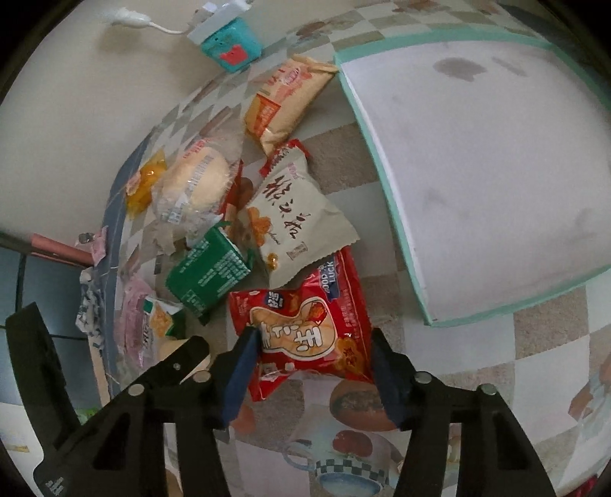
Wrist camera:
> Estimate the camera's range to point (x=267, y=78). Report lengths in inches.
It's 9.1 inches away.
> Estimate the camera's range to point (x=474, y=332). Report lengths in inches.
It's 4.0 inches away.
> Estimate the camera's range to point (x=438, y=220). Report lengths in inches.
It's 4.7 inches away.
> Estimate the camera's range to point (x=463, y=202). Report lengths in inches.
It's 4.5 inches away.
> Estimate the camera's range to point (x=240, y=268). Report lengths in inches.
It's 6.0 inches away.
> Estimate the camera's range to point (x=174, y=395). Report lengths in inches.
It's 2.6 inches away.
